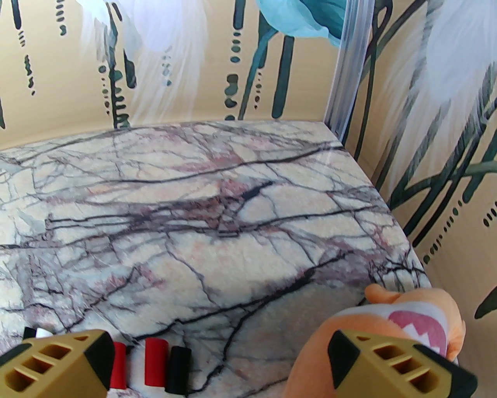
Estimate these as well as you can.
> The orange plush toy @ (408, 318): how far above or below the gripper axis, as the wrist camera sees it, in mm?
Down by 23 mm.
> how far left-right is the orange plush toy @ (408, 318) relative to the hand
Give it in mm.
Right by 102 mm.
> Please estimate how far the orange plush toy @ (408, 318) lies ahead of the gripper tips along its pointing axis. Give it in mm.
~6 mm.
